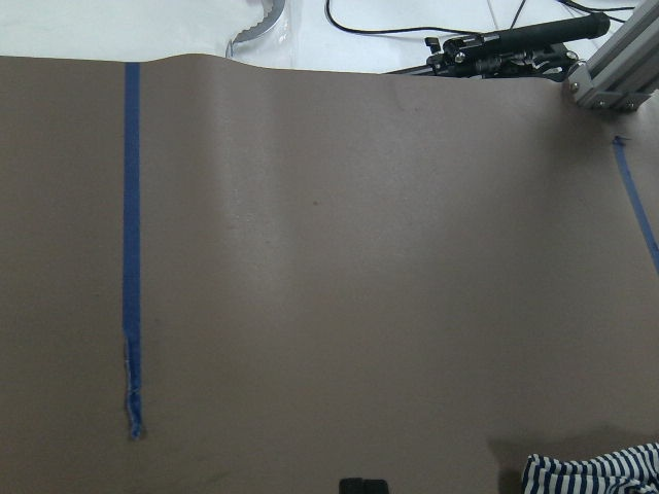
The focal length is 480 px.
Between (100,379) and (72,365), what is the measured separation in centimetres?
1.7

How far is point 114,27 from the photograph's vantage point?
1.540 feet

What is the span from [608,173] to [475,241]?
152 millimetres

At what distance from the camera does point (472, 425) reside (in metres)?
0.31

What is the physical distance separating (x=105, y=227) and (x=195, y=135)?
0.09 metres

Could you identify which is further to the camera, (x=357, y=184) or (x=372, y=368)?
(x=357, y=184)

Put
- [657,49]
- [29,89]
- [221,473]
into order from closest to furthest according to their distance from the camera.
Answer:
[221,473], [29,89], [657,49]

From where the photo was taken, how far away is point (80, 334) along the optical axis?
275 millimetres

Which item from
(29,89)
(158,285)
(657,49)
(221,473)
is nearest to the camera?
(221,473)

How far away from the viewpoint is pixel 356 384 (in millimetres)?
300

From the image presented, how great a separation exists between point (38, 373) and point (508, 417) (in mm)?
285

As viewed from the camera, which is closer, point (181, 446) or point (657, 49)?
point (181, 446)

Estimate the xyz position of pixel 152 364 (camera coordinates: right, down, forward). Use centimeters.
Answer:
(-10.3, 6.7, 27.8)

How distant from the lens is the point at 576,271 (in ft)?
1.20

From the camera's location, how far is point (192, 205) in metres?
0.32

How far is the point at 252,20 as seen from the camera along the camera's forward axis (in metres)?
0.51

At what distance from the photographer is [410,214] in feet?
1.15

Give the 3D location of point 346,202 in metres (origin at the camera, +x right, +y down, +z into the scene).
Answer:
(0.012, -0.034, 0.344)

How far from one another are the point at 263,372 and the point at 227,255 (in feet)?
0.26

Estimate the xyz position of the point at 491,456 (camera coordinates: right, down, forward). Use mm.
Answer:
(102, 130, 301)

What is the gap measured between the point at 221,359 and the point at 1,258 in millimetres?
142

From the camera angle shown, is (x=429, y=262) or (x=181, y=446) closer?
(x=181, y=446)

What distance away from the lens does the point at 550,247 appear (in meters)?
0.37
